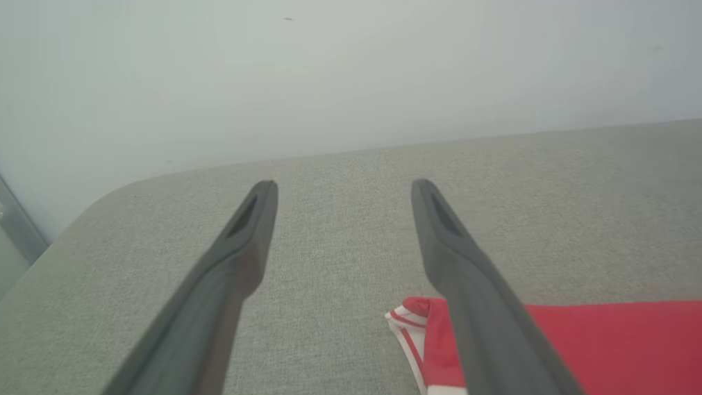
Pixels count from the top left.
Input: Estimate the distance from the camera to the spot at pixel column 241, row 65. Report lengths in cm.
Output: 54.8 cm
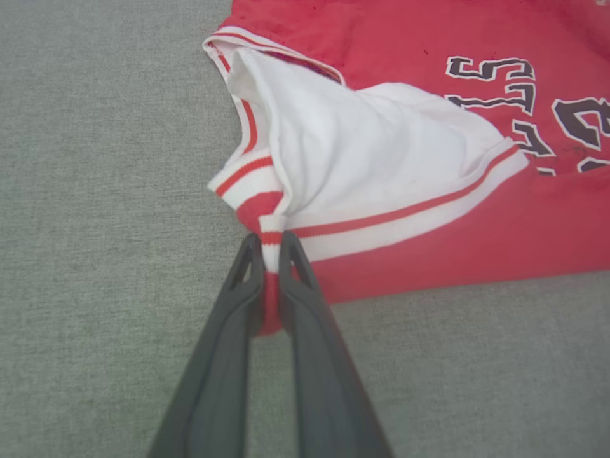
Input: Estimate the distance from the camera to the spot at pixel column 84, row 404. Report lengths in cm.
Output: 12.5 cm
